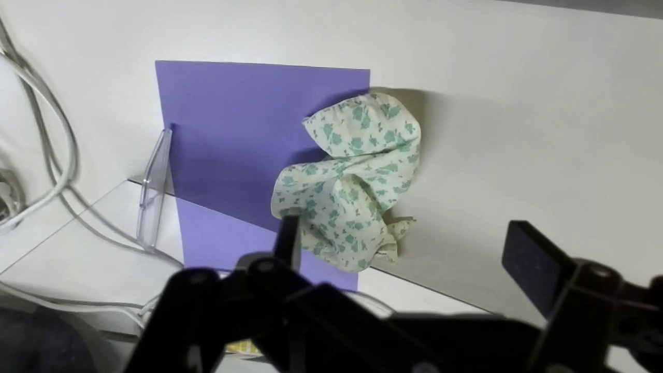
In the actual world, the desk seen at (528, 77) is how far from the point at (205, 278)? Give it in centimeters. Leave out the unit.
44.7
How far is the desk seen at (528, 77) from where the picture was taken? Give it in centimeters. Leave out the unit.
43.7
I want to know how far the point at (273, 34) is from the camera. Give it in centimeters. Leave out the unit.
43.7
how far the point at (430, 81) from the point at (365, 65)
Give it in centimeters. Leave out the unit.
7.8
